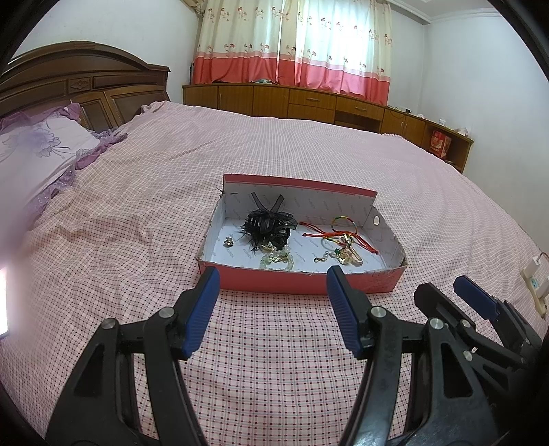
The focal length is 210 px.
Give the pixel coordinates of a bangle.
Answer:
(338, 233)

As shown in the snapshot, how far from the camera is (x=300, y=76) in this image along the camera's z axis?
1.996 metres

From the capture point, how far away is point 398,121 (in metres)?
1.860

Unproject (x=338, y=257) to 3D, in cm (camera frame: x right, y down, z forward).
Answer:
(10.1, 5.7, 29.8)

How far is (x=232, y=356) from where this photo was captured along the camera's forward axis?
17.0cm

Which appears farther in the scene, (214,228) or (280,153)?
(280,153)

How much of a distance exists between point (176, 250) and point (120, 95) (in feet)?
3.777

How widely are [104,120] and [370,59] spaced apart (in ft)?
8.734

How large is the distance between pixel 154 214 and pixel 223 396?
299 mm

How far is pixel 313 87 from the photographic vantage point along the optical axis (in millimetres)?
2065

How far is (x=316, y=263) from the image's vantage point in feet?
0.956

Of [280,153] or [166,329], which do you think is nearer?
[166,329]

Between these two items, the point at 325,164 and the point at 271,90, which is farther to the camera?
the point at 271,90

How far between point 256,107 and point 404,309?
2.180 meters

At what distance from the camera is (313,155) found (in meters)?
0.647

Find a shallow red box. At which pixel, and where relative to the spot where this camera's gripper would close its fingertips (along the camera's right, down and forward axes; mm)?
(295, 281), offset (28, 35, 95)

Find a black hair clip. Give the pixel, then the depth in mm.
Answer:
(268, 226), 306 mm

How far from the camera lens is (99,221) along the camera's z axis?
278 millimetres

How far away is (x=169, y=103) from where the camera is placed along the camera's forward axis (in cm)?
105.0

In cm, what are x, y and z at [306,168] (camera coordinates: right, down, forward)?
(9.9, -14.1, 56.8)
